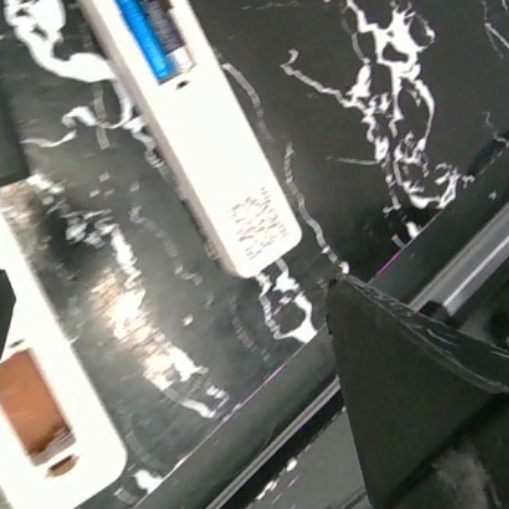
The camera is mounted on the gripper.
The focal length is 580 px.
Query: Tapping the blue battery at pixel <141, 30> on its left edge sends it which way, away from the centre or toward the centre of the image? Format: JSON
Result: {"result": "toward the centre"}
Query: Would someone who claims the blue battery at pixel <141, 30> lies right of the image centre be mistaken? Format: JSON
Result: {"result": "yes"}
